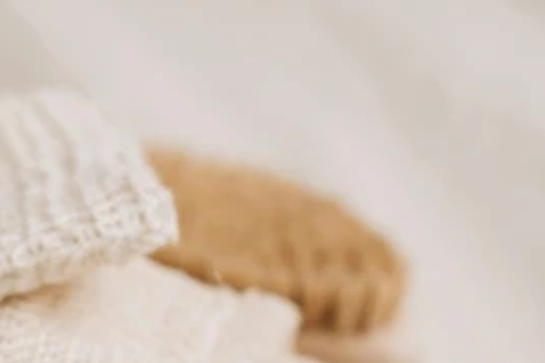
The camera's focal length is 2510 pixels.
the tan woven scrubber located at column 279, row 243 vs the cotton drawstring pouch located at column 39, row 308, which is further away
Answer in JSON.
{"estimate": "tan woven scrubber"}

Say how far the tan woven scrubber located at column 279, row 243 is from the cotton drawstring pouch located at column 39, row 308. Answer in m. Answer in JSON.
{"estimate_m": 0.131}

